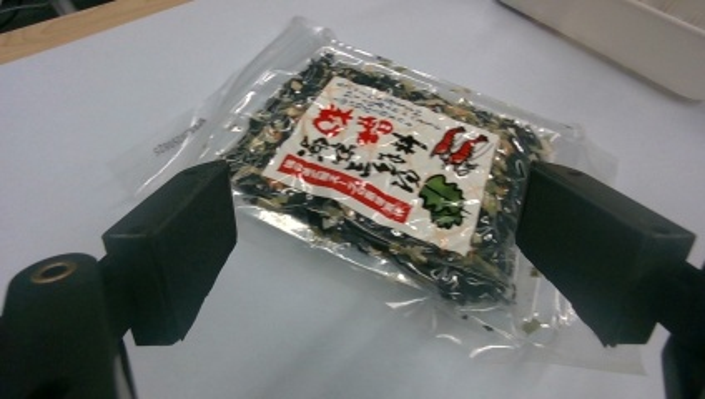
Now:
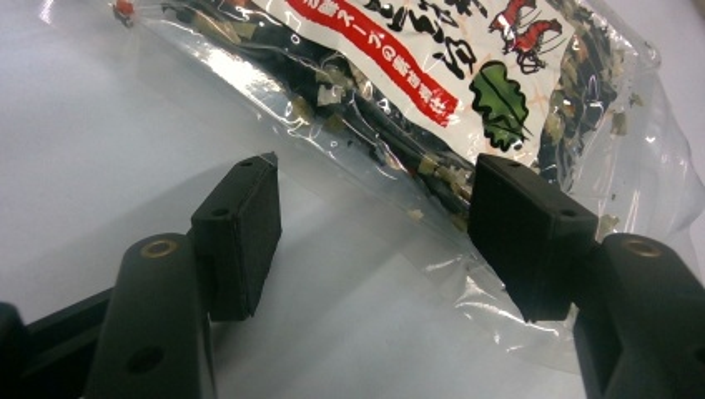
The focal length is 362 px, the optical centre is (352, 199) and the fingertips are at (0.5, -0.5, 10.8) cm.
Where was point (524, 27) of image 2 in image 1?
[457, 147]
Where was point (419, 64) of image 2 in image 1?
[383, 191]
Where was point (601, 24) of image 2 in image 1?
[523, 125]
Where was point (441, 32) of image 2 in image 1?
[394, 169]
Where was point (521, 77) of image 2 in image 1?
[457, 179]
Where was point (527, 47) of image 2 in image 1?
[461, 159]
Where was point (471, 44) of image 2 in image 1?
[416, 169]
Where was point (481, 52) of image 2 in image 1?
[423, 173]
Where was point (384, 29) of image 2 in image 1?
[358, 178]
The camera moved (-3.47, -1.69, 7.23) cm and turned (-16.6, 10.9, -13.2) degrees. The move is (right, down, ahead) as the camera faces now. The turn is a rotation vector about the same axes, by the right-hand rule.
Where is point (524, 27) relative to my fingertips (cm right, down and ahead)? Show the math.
Match in image 1: (457, 147)
Lens distortion: small
With the camera's turn undone = (457, 147) rotated by (16.6, -10.9, 13.2) degrees = (412, 57)
Shift in x = 412 - 524 = -112 px
Pixels from centre = 412 - 352 = 60 px
Depth = (focal length * move right - pixels from centre * move ahead) / shift = (362 * (-3.47) - 60 * 7.23) / (-112) = (-1256.14 - 433.8) / (-112) = -1689.94 / (-112) = 15.1 cm
Right of the camera ~ 7.3 cm
Down from the camera ~ -7.3 cm
From the fingertips = (right, down, depth) - fingertips = (7.3, -7.3, 15.1) - (0.5, -0.5, 10.8) = (6.8, -6.8, 4.3) cm
Would the fingertips close on that exact spot? no
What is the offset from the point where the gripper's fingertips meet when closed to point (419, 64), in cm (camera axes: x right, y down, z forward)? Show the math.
Match in image 1: (383, 191)
Lens distortion: small
With the camera's turn undone = (383, 191) rotated by (16.6, -10.9, 13.2) degrees = (328, 83)
Shift in x = 328 - 419 = -91 px
Pixels from centre = 328 - 352 = -24 px
Depth = (focal length * move right - pixels from centre * move ahead) / shift = (362 * (-3.47) - (-24) * 7.23) / (-91) = (-1256.14 - (-173.52)) / (-91) = -1082.62 / (-91) = 11.9 cm
Right of the camera = (x - centre x) * depth / focal length = (419 - 352) * 11.9 / 362 = 2.2 cm
Down from the camera = (y - centre y) * depth / focal length = (64 - 199) * 11.9 / 362 = -4.4 cm
From the fingertips = (right, down, depth) - fingertips = (2.2, -4.4, 11.9) - (0.5, -0.5, 10.8) = (1.7, -3.9, 1.1) cm
Would the fingertips close on that exact spot? no
